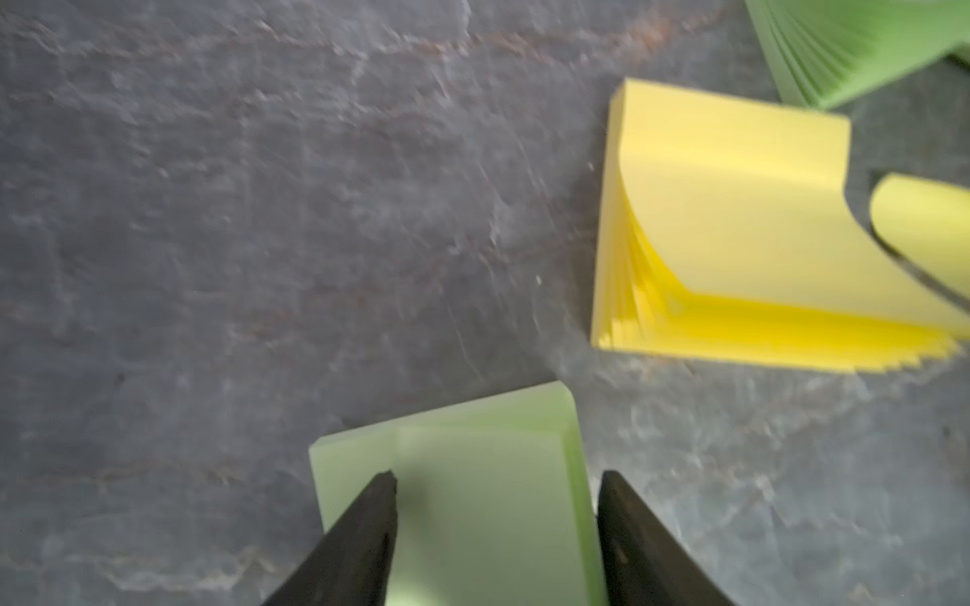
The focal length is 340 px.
<question>Which side of the fingers is the green page located at 840,47 on, and how far over (cm)?</question>
<answer>10.3 right</answer>
<question>After going 4 cm forward, am I still short of the green page located at 840,47?</question>
<answer>yes</answer>
<question>Tell me the up/down offset of the green page located at 840,47 relative to the end effector's line of sight in the wrist image. Answer in cm.</question>
<answer>10.5 up</answer>
